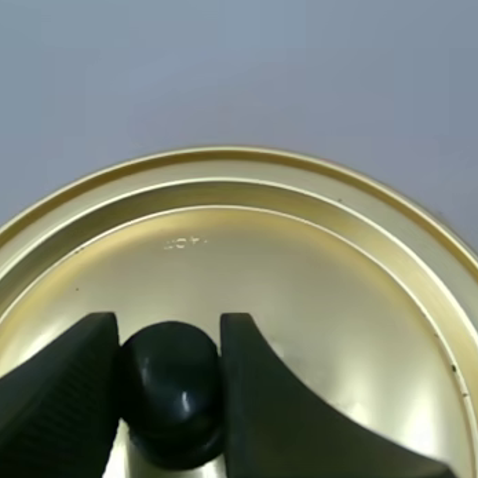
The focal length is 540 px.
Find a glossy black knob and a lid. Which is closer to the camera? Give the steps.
Glossy black knob: at (170, 389), depth ≈ 10.6 cm
Lid: at (375, 305), depth ≈ 15.0 cm
Compare the depths: 10.6 < 15.0
Answer: glossy black knob
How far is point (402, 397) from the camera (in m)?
0.14
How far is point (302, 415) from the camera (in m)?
0.07
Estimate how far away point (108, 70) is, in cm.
26.3
